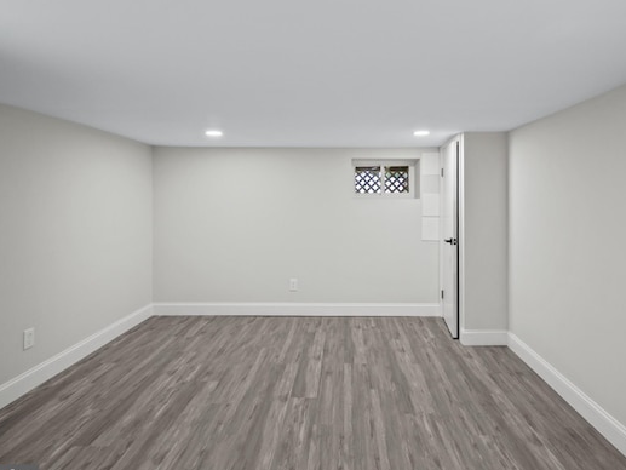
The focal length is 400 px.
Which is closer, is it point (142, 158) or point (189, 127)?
point (189, 127)

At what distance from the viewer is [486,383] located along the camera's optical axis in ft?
10.0

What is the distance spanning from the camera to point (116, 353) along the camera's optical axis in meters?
3.95

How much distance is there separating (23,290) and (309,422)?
7.79ft

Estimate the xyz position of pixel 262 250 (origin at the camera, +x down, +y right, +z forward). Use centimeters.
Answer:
(19, -63, 509)

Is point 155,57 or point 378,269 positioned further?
point 378,269

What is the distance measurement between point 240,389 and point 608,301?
2.61 metres

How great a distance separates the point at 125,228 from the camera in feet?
15.0

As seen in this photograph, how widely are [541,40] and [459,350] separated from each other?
116 inches

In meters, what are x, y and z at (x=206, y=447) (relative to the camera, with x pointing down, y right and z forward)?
(1.22, -0.61, 2.33)

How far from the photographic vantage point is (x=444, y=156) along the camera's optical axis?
14.9 ft

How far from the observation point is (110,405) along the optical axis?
2.89m

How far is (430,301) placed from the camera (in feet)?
16.1

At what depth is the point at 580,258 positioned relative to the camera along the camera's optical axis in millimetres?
2613

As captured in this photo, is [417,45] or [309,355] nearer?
[417,45]

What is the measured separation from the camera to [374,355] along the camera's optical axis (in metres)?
3.69

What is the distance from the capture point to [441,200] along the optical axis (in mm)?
4768

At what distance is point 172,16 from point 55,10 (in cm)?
42

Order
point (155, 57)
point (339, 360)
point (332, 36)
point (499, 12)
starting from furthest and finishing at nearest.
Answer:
point (339, 360) > point (155, 57) > point (332, 36) > point (499, 12)

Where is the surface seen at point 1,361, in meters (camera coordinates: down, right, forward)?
(0.89, -2.17, 2.96)

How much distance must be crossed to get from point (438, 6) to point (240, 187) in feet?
12.9

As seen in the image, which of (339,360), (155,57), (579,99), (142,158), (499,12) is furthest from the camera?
(142,158)

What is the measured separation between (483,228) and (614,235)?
64.0 inches
